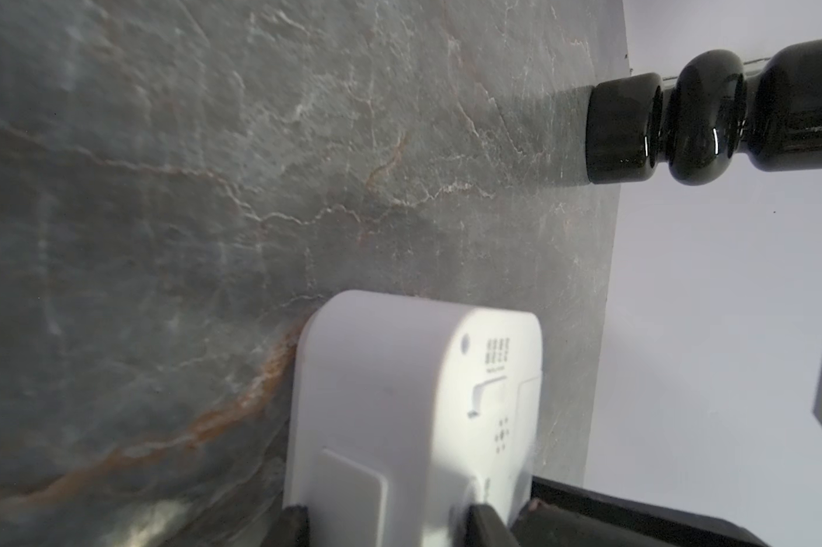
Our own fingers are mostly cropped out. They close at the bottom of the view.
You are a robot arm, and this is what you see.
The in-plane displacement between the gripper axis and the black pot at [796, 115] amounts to 31.1cm right and 7.5cm up.
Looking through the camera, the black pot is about 29.2cm away.
